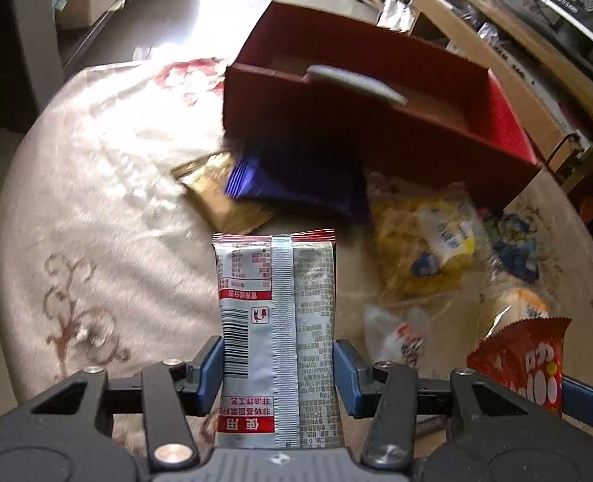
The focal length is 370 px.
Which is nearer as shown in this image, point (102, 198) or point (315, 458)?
point (315, 458)

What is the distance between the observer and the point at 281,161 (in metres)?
0.269

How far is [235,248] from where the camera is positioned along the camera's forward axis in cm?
14.7

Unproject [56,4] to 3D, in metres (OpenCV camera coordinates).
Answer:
(-0.436, -0.454, 0.458)

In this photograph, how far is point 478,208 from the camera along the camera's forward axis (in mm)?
306

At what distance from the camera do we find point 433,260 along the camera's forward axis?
218mm

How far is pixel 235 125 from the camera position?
281mm

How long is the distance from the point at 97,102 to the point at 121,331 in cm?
22.5

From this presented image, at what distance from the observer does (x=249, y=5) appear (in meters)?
1.148

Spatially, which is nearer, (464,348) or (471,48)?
(464,348)

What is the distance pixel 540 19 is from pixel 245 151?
988mm

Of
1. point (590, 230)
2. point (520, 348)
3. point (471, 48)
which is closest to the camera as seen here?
point (520, 348)

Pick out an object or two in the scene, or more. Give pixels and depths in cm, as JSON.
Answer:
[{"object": "gold packet", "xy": [223, 196], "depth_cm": 24.2}, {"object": "silver sachet", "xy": [276, 313], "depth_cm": 13.7}]

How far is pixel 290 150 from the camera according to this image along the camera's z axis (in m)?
0.280

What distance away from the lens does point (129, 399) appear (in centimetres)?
8.3

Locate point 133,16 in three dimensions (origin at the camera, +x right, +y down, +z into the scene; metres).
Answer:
(-0.522, -0.753, 0.947)

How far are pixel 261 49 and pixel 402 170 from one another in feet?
0.599

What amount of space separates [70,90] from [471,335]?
16.47 inches
